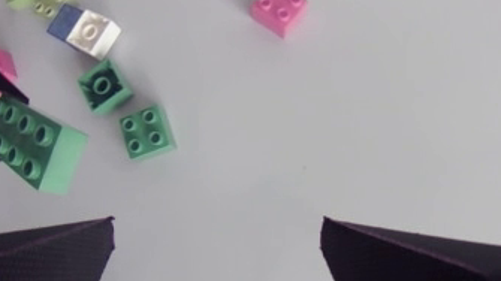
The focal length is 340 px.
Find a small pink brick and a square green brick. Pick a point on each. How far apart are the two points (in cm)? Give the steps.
Small pink brick: pixel (280, 6), depth: about 23.4 cm
Square green brick: pixel (103, 84), depth: about 24.8 cm
Gap in the image plane: about 14.4 cm
Depth gap = 24.8 - 23.4 = 1.4 cm
Straight-line distance = sqrt(gap in the image plane^2 + depth gap^2) = sqrt(14.4^2 + 1.4^2) = 14.5 cm
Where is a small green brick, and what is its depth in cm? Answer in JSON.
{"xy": [30, 141], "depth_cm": 13.8}
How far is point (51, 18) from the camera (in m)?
0.284
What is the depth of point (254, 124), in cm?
24.4
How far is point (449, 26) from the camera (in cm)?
23.4
